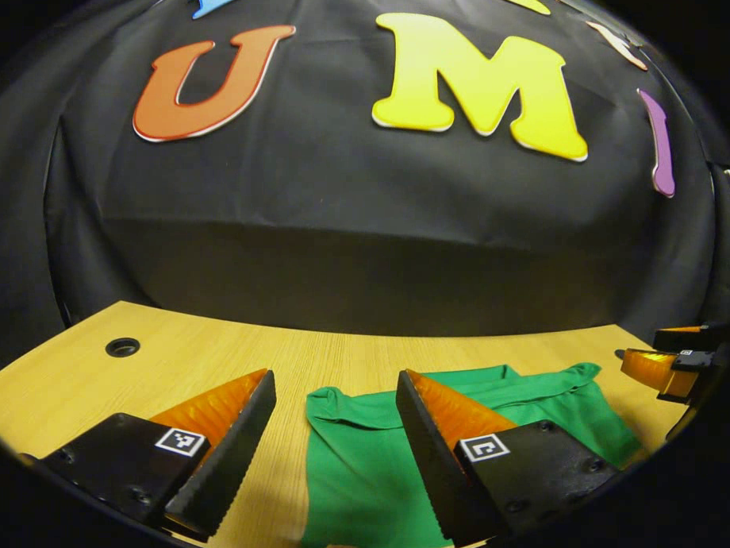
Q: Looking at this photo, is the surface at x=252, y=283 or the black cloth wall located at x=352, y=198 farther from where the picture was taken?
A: The surface at x=252, y=283
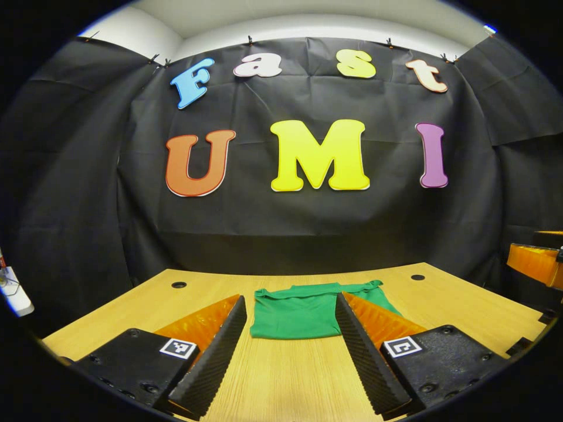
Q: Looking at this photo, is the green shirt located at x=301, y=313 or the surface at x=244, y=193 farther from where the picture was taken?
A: The surface at x=244, y=193
